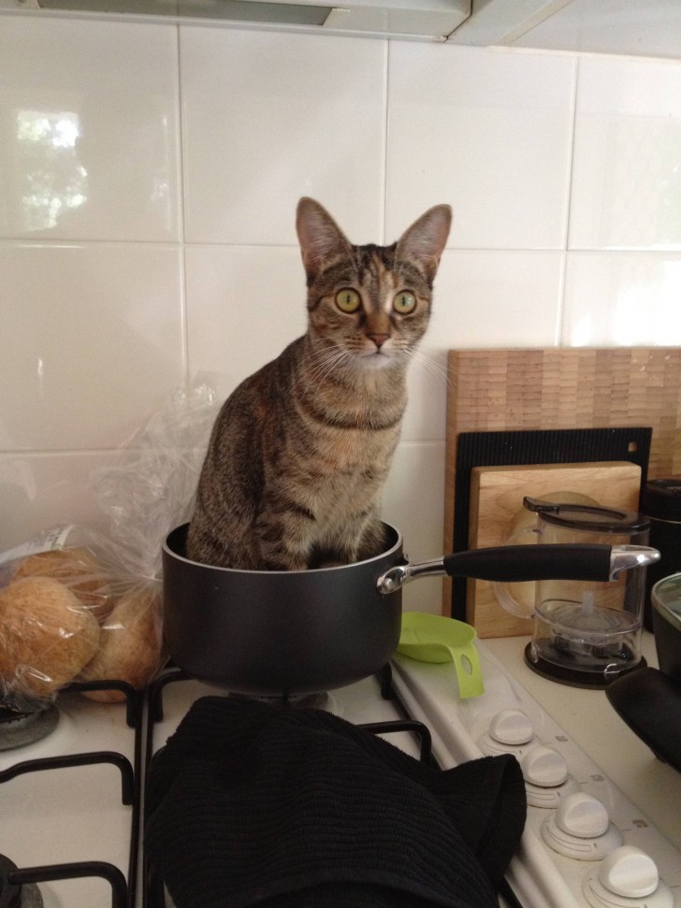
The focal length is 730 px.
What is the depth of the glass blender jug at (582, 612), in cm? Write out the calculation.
Edges: (572, 503), (572, 685)
True span ~ 22.5 cm
Span in the image = 685 - 503 = 182 px
Depth = focal length * true span / span in the image = 730 * 22.5 / 182 = 90.2 cm
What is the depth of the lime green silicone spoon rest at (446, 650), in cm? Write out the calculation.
Edges: (401, 618), (482, 675)
True span ~ 11.7 cm
Span in the image = sqrt((482 - 401)**2 + (675 - 618)**2) = 99 px
Depth = focal length * true span / span in the image = 730 * 11.7 / 99 = 86.3 cm
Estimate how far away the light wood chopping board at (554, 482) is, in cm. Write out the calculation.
Edges: (529, 465), (529, 635)
True span ~ 23.2 cm
Span in the image = 635 - 465 = 170 px
Depth = focal length * true span / span in the image = 730 * 23.2 / 170 = 99.6 cm
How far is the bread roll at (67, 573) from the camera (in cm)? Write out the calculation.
Edges: (19, 562), (113, 607)
True span ~ 11.9 cm
Span in the image = sqrt((113 - 19)**2 + (607 - 562)**2) = 104 px
Depth = focal length * true span / span in the image = 730 * 11.9 / 104 = 83.5 cm
